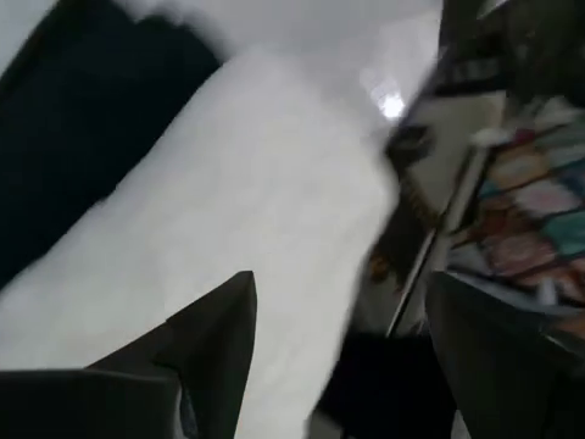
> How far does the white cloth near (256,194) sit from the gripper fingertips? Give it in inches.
6.7 inches.
